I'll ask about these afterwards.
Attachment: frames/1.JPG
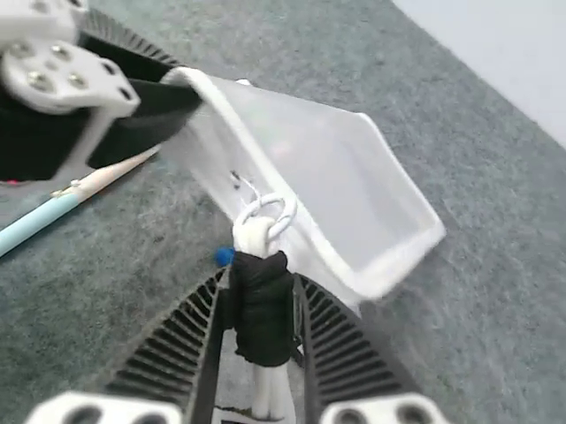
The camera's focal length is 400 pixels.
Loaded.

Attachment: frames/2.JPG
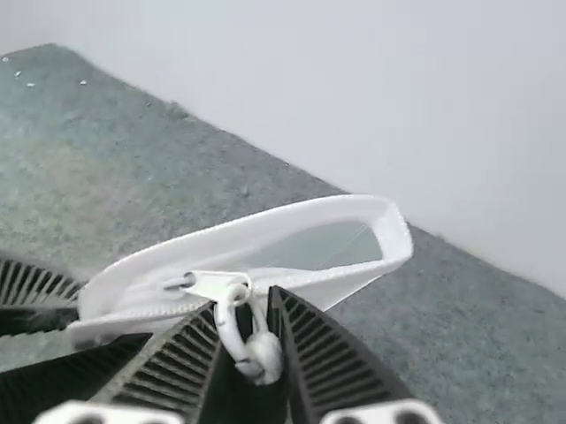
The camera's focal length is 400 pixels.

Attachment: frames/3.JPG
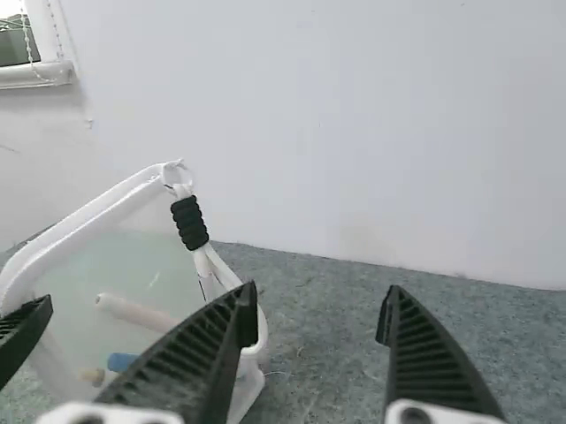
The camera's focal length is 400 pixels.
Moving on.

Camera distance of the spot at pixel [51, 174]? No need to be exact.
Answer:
Roughly 0.66m
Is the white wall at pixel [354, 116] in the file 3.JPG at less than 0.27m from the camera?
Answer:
No
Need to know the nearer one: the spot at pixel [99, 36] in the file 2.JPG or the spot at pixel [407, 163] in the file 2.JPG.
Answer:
The spot at pixel [407, 163] in the file 2.JPG
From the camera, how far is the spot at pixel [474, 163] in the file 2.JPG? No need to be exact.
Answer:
Roughly 0.42m
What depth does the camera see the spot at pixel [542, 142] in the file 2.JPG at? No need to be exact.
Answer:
Roughly 0.39m
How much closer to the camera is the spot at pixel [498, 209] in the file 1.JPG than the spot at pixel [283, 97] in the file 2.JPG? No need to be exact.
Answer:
0.11m
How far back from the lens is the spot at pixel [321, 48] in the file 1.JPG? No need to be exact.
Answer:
Roughly 0.43m
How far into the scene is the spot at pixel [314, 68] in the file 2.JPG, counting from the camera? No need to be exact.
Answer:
Roughly 0.44m
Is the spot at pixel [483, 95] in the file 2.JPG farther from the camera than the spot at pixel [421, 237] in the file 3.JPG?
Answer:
No
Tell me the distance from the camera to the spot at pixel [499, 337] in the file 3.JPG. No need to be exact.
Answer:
Roughly 0.37m
